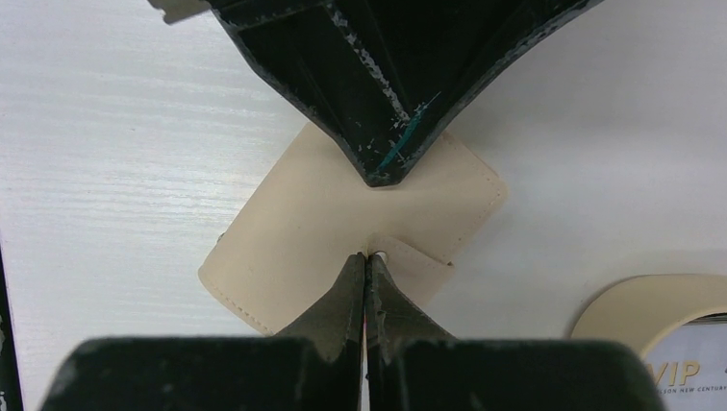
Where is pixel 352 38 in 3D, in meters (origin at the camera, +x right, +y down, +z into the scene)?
(-0.002, -0.036, 0.091)

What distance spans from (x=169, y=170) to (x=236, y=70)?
0.047 meters

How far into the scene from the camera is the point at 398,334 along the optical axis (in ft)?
0.257

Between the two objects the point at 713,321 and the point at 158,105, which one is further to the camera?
the point at 713,321

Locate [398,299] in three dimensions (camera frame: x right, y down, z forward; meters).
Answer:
(0.009, 0.023, 0.100)

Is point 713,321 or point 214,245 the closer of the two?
point 214,245

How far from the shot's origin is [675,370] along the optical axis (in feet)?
0.595

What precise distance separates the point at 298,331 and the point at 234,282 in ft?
0.277

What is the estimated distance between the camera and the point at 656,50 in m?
0.170

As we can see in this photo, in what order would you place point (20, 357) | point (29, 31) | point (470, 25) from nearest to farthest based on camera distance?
point (470, 25) → point (29, 31) → point (20, 357)

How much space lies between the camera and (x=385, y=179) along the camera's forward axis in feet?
0.460

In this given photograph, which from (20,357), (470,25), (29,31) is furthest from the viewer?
(20,357)

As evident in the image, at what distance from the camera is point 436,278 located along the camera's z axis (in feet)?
0.526

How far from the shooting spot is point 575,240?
183 millimetres

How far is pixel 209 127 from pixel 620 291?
0.186 metres

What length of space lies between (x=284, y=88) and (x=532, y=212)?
125 mm

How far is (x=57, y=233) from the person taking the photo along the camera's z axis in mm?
164

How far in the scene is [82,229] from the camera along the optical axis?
16.5 cm

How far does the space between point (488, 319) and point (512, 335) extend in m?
0.015

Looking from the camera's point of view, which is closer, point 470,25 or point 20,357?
point 470,25

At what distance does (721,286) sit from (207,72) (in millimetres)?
224

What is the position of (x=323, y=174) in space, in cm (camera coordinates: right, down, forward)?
(-1.5, -1.1, 15.4)

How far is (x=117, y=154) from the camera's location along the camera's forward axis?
16.0 centimetres
